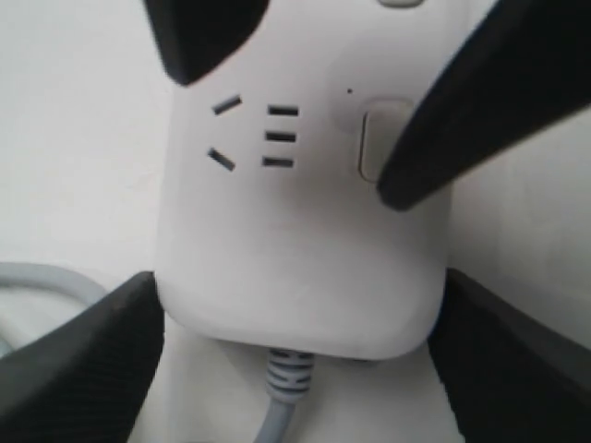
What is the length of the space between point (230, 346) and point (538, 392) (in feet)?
0.282

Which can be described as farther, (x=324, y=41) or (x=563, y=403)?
(x=324, y=41)

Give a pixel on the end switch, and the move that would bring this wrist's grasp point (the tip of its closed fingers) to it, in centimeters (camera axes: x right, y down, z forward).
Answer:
(372, 137), offset (1.6, -4.6, -1.6)

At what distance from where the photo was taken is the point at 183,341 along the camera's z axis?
13.9cm

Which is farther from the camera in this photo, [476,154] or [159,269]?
[159,269]

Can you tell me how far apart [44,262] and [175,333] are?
0.051m

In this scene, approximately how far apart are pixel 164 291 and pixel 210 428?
0.054 meters

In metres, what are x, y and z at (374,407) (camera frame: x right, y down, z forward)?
(0.022, 0.057, 0.127)

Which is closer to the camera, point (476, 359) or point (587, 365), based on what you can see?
point (587, 365)

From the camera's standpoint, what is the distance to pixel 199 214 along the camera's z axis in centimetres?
10.7

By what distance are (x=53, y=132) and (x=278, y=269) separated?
0.324ft

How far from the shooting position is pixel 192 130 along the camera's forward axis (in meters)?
0.109

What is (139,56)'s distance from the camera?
0.487 feet

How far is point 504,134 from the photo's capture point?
5.2 centimetres

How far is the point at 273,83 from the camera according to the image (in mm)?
107

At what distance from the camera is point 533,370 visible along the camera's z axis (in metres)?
0.076

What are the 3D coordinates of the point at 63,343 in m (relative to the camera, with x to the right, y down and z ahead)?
(-0.040, 0.025, 0.080)

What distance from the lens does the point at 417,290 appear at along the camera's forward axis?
0.100 metres
